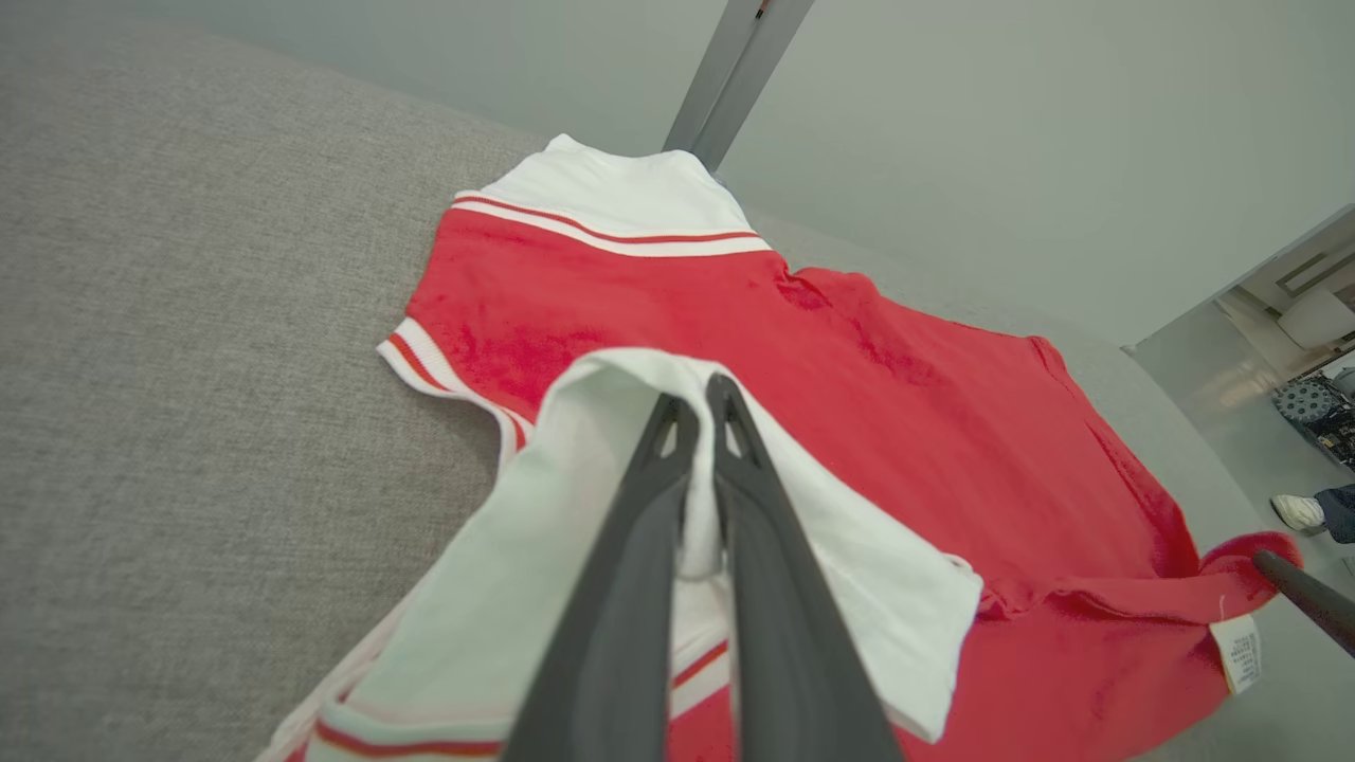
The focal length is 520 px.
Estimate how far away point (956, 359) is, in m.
0.31
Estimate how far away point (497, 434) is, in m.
0.16
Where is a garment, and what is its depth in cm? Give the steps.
Position in the image: (599, 255)
Edge pixels: (487, 186), (1204, 716)
Apparent span = √((1204 - 487)² + (716 - 186)²) = 892 px
Physical span ≈ 40.6 cm
Depth = focal length · physical span / apparent span = 520 · 40.6 / 892 = 23.7 cm
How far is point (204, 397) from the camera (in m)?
0.13
